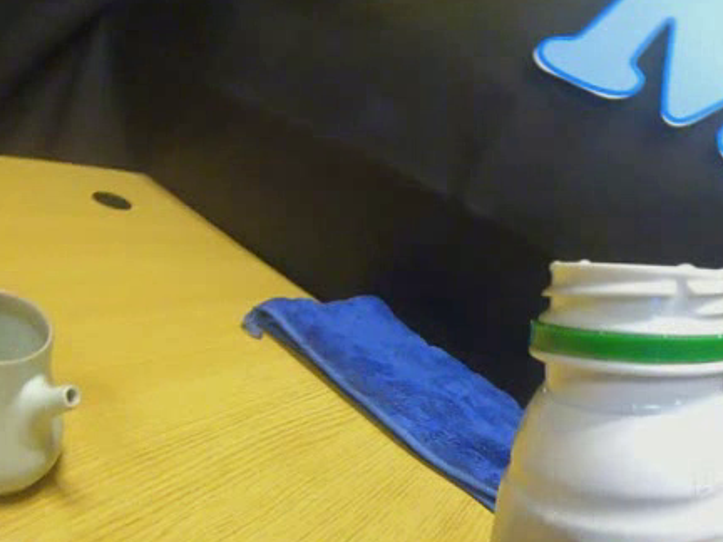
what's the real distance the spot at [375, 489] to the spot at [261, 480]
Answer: 79 millimetres
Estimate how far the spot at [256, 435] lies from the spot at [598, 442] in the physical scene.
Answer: 298 millimetres
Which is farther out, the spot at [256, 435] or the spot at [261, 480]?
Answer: the spot at [256, 435]
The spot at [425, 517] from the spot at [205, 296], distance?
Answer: 336 millimetres
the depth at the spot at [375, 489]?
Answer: 321 millimetres
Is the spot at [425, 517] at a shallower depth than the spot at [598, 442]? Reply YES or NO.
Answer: NO
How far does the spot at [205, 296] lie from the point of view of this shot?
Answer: 535 millimetres
